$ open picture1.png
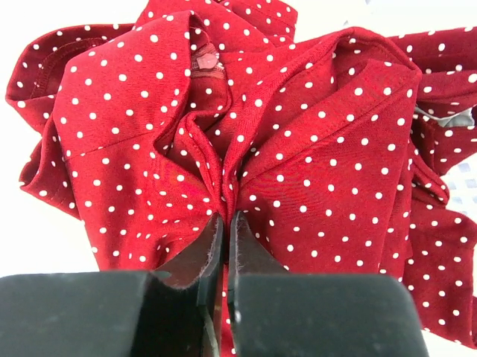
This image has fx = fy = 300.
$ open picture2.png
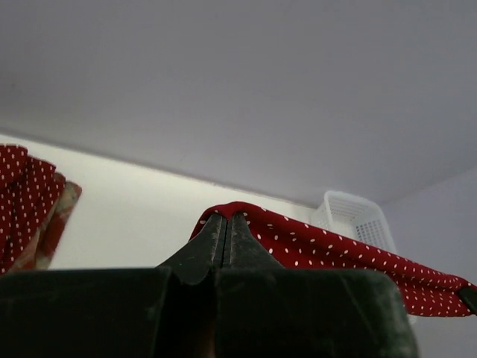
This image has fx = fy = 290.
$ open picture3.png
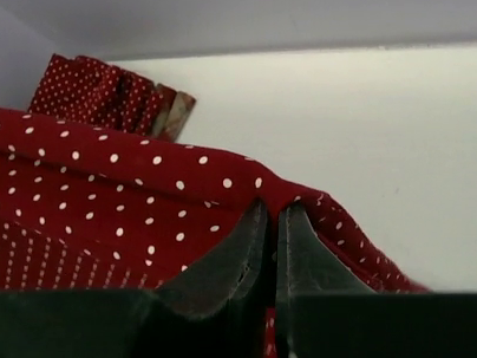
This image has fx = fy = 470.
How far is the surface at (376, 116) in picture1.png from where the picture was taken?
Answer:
Around 5.0 inches.
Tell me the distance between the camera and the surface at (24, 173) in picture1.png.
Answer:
Around 5.8 inches.
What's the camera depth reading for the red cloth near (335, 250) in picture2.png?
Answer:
Around 8.2 inches.
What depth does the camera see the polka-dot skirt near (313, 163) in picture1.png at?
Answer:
Around 5.2 inches.
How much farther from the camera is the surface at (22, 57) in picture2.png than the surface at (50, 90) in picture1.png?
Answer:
9.0 inches.
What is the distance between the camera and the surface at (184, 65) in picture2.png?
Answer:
Around 16.6 inches.
